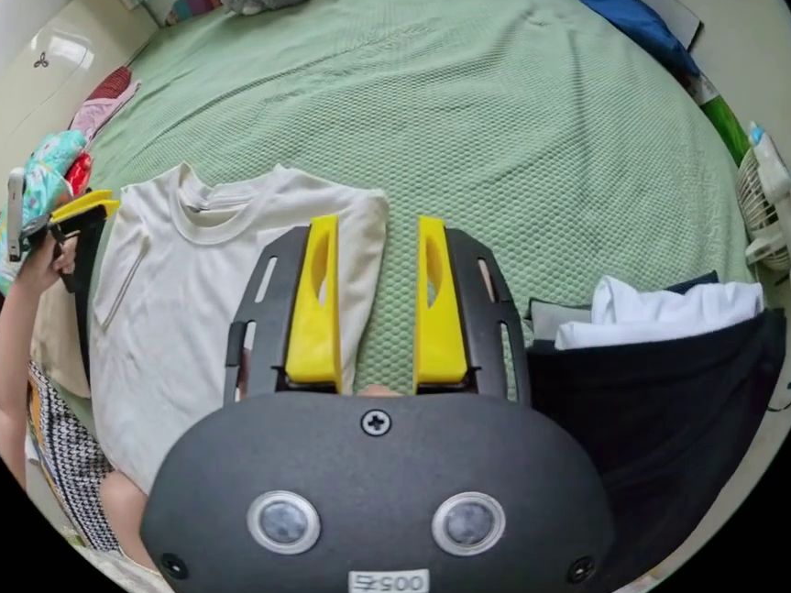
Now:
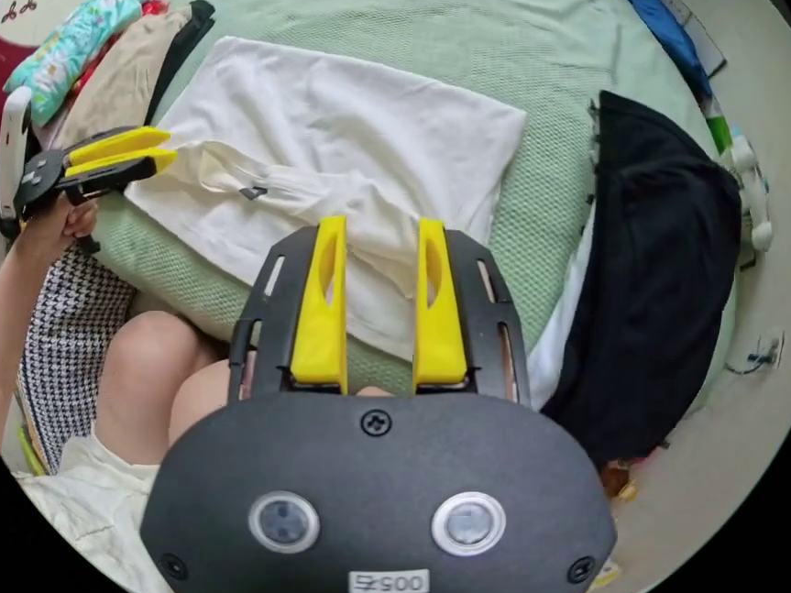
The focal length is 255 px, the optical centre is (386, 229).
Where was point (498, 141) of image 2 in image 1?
hidden
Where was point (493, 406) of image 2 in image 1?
on the gripper
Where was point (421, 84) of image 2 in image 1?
hidden
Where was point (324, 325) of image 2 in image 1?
moved
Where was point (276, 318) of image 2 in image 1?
on the gripper
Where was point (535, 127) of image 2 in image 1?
hidden
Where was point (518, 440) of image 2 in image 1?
on the gripper
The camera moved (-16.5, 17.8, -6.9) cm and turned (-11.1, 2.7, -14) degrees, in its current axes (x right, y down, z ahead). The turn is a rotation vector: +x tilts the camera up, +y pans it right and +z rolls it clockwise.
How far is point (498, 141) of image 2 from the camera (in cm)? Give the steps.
In image 1: hidden, so can't triangulate
Estimated depth: about 23.3 cm
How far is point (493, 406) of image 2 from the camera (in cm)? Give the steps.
In image 1: it moves with the camera, so can't triangulate
Estimated depth: about 4.6 cm
